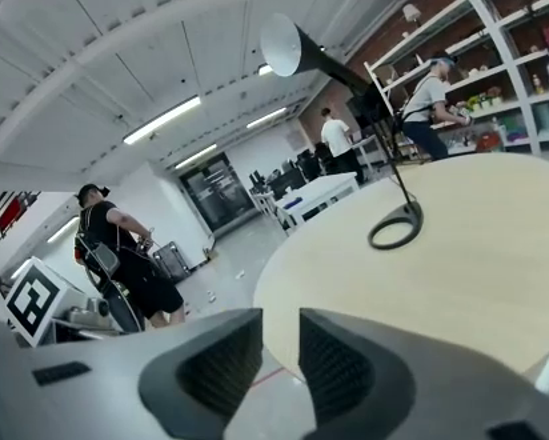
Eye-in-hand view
Between pixel x=389, y=96 and pixel x=213, y=148, what's the distance? I need it in m. Round it. Number only. 4.0
For this image, determine the depth of pixel x=119, y=108. I need it in m. Round it. Number only. 2.1
What is the distance between pixel x=211, y=258 and pixel x=119, y=108, measured point to point? I need it in m. Round it. Number only. 3.6
Distance, pixel x=343, y=34 to pixel x=245, y=76? I need it in m. Round it. Number only. 2.1
